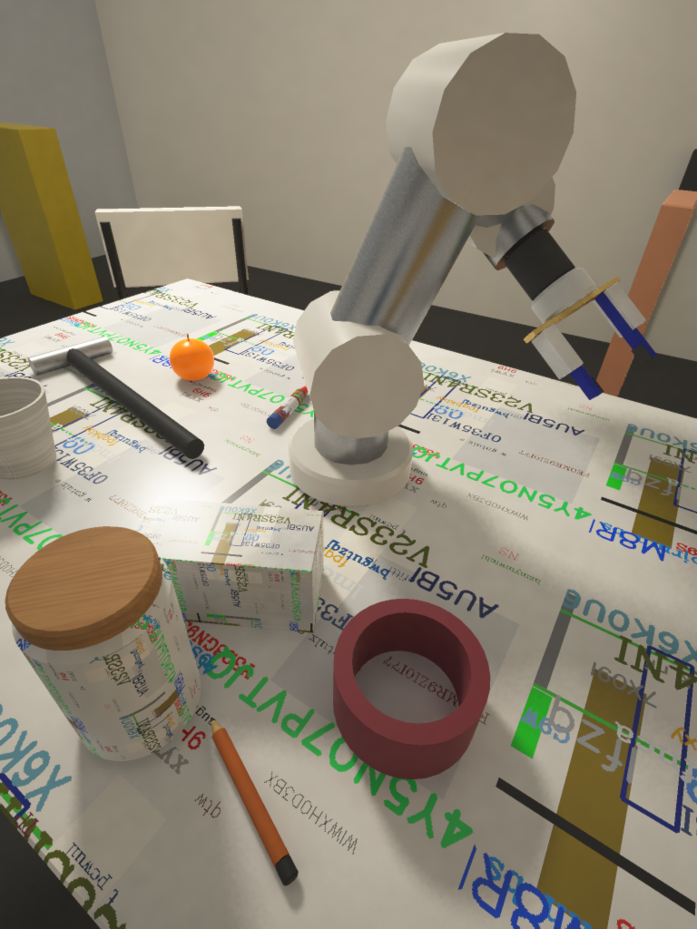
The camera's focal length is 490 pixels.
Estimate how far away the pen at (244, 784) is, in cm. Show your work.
True size ≈ 10.1 cm
Edges: (213, 719), (292, 881)
Size in the image = √((292 − 213)² + (881 − 719)²) = 180 px
Depth = focal length × true size / size in the image = 490 × 10.1 / 180 = 27.5 cm
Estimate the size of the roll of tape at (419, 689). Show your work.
True size ≈ 9.6 cm
Edges: (333, 689), (489, 689)
Size in the image = 489 − 333 = 156 px
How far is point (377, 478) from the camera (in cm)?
48.6
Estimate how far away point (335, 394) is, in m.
0.43
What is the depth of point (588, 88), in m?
2.36
